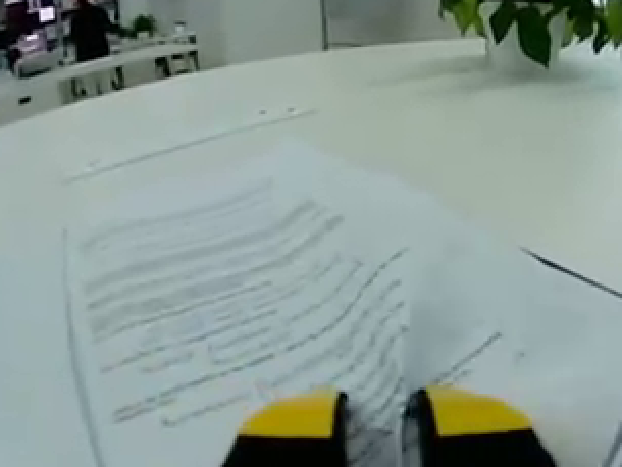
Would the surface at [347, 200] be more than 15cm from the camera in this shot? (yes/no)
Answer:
yes
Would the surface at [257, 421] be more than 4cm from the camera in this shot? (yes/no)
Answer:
yes
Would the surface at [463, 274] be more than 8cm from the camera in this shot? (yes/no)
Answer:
yes
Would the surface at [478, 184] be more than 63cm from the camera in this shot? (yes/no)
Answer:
no
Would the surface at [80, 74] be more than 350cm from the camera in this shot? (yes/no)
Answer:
no
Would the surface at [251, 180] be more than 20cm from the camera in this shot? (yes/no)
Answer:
yes
